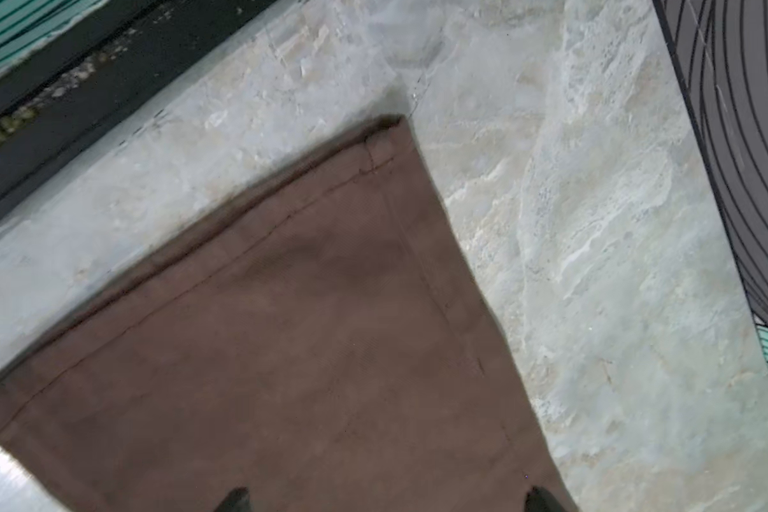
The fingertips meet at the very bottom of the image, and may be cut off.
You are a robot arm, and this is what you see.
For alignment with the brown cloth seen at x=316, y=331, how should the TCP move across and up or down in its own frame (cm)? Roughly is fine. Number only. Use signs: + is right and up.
[-3, -4]
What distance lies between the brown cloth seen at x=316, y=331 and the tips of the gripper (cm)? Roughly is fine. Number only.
13
